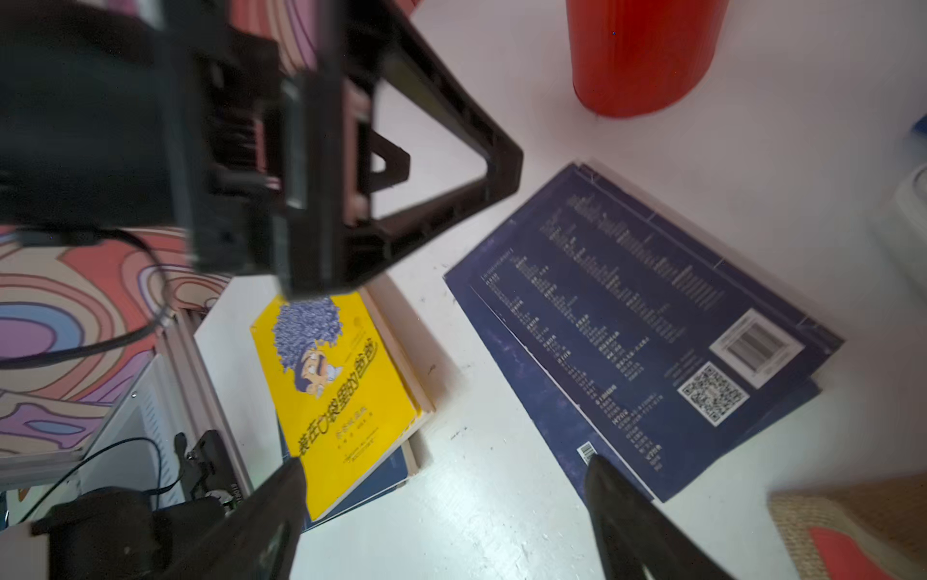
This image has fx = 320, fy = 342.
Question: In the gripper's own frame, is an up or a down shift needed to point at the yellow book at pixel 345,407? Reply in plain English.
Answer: To aim directly at the yellow book at pixel 345,407, the end effector must shift, in its own frame, down.

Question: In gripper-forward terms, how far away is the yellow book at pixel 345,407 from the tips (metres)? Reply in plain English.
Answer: Depth-wise, along the approach, the yellow book at pixel 345,407 lies in front of the fingers by 0.151 m.

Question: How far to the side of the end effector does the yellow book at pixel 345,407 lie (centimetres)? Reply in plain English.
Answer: The side-to-side move that centers the gripper on the yellow book at pixel 345,407 is 9.2 cm left.

